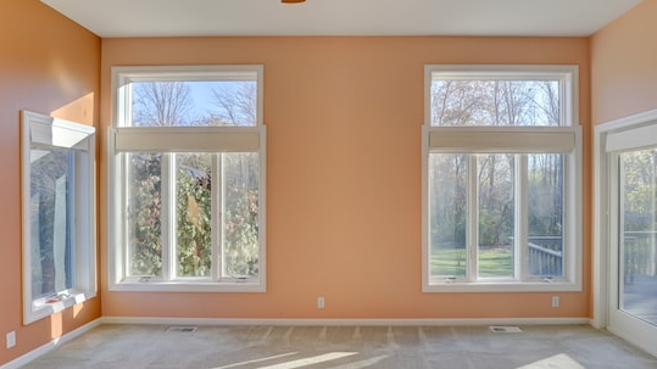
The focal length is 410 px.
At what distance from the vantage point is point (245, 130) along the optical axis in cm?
446

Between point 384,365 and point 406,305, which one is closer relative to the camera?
point 384,365

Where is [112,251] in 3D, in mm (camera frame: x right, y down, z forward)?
(-2342, 731, 4564)

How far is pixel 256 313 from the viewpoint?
14.6 ft

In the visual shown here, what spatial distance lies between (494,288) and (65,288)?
4420mm

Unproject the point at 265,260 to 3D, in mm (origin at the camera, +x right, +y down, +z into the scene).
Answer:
(-674, 811, 4424)

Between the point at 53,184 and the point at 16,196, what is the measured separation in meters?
0.56

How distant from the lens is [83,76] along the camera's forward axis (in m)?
4.35

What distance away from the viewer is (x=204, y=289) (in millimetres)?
4479

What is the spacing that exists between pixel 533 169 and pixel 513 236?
2.52 feet

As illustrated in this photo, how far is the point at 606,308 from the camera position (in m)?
4.12

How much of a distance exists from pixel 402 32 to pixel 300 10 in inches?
44.6

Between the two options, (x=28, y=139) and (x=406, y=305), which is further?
(x=406, y=305)

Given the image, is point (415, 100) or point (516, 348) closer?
point (516, 348)

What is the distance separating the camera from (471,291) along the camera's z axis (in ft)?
14.3

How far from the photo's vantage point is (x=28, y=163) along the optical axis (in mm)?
3569

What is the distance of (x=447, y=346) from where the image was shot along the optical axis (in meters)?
3.72

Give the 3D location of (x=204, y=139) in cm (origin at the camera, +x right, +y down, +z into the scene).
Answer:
(-133, -48, 449)

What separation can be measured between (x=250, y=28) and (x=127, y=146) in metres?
1.84

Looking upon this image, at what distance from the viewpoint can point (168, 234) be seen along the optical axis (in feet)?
15.1

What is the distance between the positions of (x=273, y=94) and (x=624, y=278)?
4009 mm
